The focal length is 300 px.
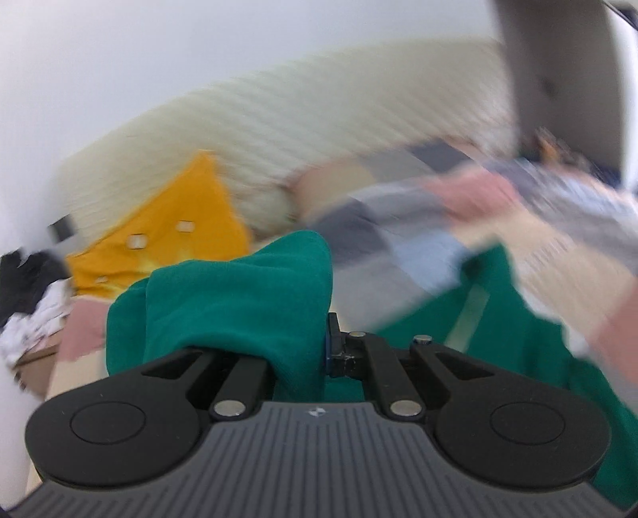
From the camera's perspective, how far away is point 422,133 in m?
0.929

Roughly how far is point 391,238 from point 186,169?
58.0 centimetres

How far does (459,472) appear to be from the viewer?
38mm

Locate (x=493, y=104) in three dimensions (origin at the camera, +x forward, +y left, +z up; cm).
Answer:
(94.0, -69.5, 58.9)

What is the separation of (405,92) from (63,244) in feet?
4.718

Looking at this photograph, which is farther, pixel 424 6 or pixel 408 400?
pixel 424 6

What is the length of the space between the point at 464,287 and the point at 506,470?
40.3cm

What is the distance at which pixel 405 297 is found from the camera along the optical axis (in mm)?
527

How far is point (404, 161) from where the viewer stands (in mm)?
842

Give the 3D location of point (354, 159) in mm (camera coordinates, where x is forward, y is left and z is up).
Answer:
(885, -110, 283)

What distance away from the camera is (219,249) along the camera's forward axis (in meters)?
0.762

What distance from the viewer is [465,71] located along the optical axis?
875 mm

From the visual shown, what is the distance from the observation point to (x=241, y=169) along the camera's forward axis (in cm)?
86.8

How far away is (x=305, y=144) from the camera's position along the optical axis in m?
0.879

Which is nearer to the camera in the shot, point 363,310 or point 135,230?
point 363,310

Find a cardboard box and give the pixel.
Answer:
(36, 359)

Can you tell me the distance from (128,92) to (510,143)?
1459 millimetres
